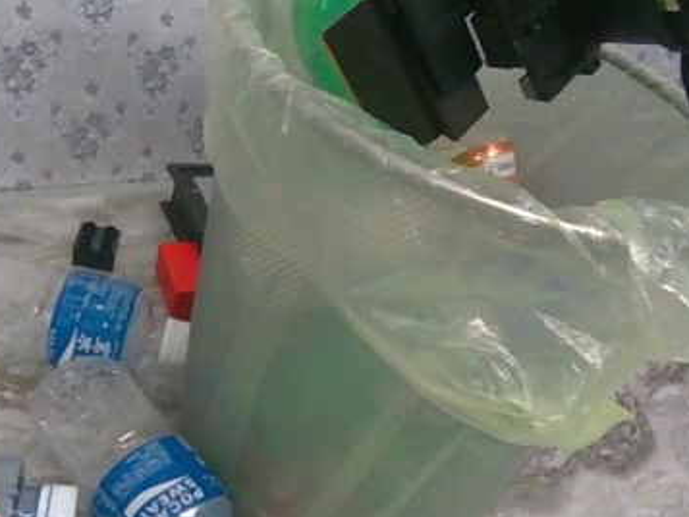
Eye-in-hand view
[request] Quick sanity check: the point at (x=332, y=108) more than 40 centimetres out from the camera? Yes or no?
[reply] no
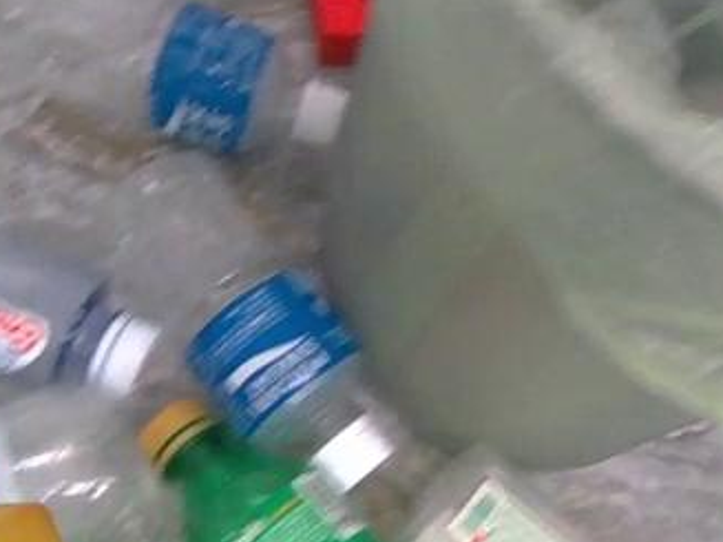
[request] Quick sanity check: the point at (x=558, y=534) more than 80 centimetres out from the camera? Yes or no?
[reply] no
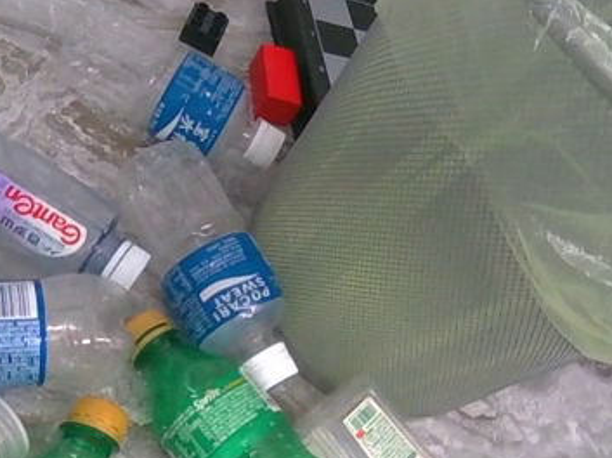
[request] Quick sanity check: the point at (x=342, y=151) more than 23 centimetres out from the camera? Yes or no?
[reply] yes
